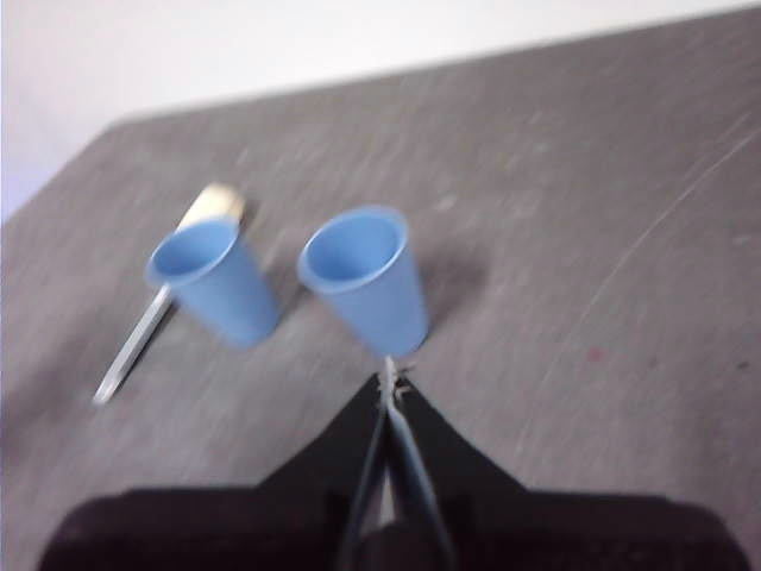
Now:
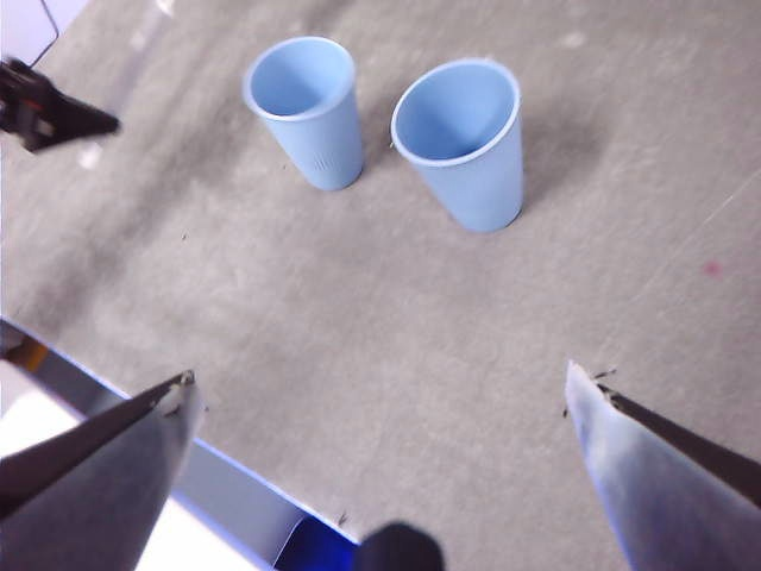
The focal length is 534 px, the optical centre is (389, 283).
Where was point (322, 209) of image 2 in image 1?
[242, 361]
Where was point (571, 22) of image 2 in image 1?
[442, 191]
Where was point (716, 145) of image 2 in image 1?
[572, 262]
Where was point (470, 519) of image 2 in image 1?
out of view
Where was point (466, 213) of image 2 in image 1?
[380, 336]
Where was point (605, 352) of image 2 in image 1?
[525, 440]
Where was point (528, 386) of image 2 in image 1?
hidden
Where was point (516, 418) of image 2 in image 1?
hidden
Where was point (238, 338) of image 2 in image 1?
hidden
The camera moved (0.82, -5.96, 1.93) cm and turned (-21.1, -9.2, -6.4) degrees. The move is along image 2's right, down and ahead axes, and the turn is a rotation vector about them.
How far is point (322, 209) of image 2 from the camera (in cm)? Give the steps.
Match in image 1: (242, 361)
Lens distortion: small
Corrected for the turn = (242, 361) rotated by (21.1, 9.2, 6.4) degrees = (333, 150)
Shift in y = 150 − 209 = -59 px
Pixels from centre = 150 − 283 = -133 px
Depth = (focal length × move down − pixels from centre × move ahead) / shift = (534 × (-5.96) − (-133) × 1.93) / (-59) = (-3182.64 − (-256.69)) / (-59) = -2925.95 / (-59) = 49.6 cm
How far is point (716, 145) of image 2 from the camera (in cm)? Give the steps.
Match in image 1: (572, 262)
Lens distortion: small
Corrected for the turn = (572, 262) rotated by (21.1, 9.2, 6.4) degrees = (709, 73)
Shift in y = 73 − 145 = -72 px
Pixels from centre = 73 − 283 = -210 px
Depth = (focal length × move down − pixels from centre × move ahead) / shift = (534 × (-5.96) − (-210) × 1.93) / (-72) = (-3182.64 − (-405.3)) / (-72) = -2777.34 / (-72) = 38.6 cm
